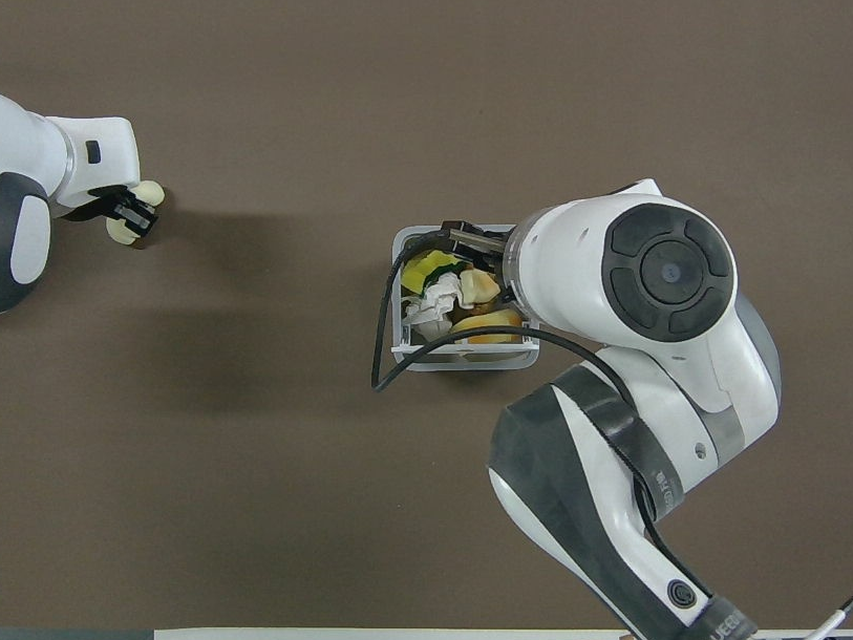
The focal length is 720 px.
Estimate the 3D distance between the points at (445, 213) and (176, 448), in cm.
41.5
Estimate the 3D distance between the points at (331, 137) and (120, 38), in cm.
29.1
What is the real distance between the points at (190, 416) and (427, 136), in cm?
43.3
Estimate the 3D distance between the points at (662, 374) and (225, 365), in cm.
60.1
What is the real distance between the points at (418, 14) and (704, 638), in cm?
75.7
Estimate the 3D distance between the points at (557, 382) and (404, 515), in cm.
46.5
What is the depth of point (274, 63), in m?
0.886
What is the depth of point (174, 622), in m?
0.810
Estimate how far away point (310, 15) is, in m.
0.891
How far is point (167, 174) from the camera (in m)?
0.872
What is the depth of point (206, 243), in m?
0.859
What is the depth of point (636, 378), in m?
0.401
